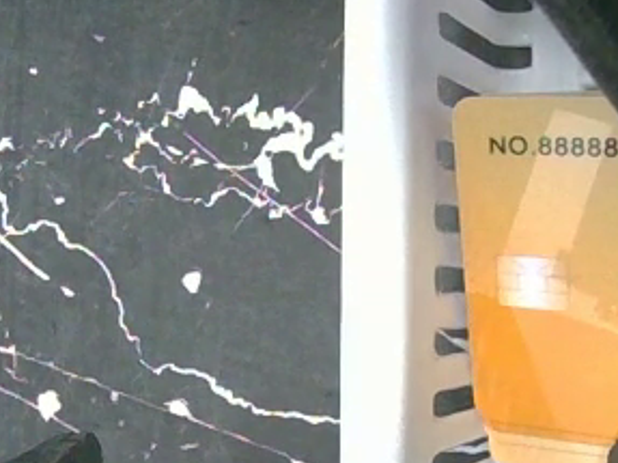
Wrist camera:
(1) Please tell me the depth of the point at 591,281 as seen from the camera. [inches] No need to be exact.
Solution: Approximately 5 inches.
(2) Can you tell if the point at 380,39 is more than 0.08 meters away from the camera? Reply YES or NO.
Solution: YES
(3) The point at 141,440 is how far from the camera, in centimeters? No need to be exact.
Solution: 20 centimeters, roughly.
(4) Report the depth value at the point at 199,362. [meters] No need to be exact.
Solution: Maybe 0.20 meters.
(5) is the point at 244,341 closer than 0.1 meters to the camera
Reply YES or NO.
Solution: NO
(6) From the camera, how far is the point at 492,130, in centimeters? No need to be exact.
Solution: 14 centimeters.
